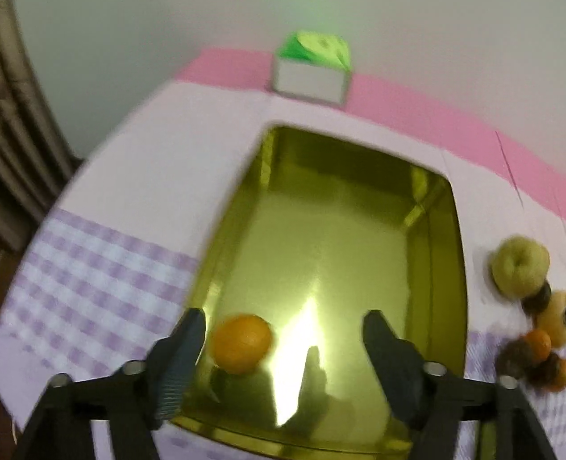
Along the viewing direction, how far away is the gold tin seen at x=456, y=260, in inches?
about 7 inches
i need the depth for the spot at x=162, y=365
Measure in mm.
about 70 millimetres
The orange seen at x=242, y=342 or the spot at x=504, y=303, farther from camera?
the spot at x=504, y=303
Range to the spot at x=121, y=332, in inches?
about 6 inches
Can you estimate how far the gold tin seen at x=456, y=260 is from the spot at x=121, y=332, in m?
about 0.26 metres
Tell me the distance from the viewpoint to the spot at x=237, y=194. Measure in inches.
about 7 inches
